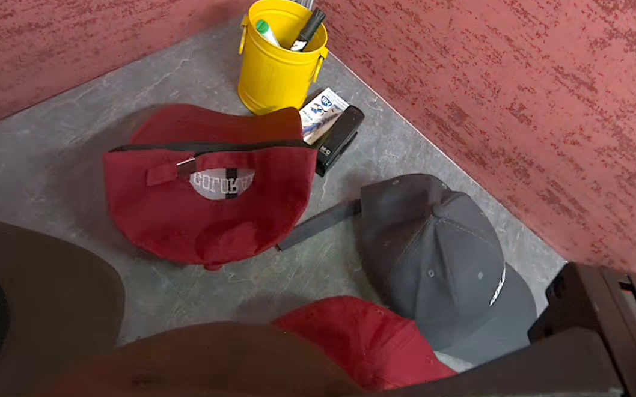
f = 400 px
Could you estimate how far point <614, 94> is from the camera (centimeters)? Answer in a sentence.

Point <614, 94> sits about 48.3 cm away.

Would point <8, 371> be farther from the viewpoint than point <615, 57>? Answer yes or no.

No.

Need depth of point <287, 18> from the camera. [centimeters] Tell me briefly.

53.8 cm or so.

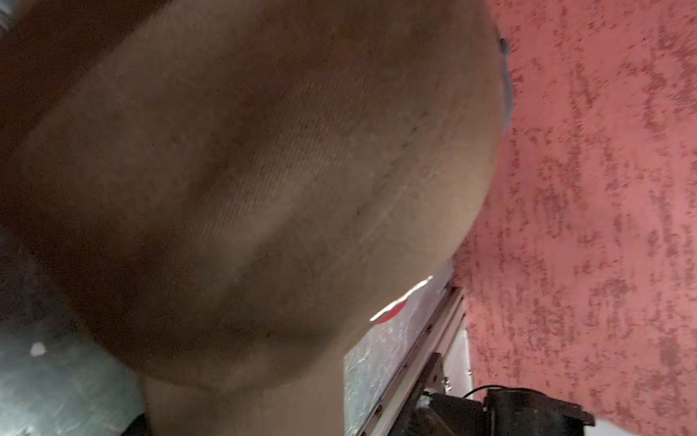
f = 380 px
Could you estimate how far point <426, 106> is from the camera (centimeters)? Answer in a sentence.

Point <426, 106> sits about 7.6 cm away.

Would point <654, 248> be farther from the viewpoint than point <212, 107>? Answer yes or no.

Yes.

Need depth of point <500, 26> from the camera. [centimeters] Tell me briefly.

64.9 cm or so.

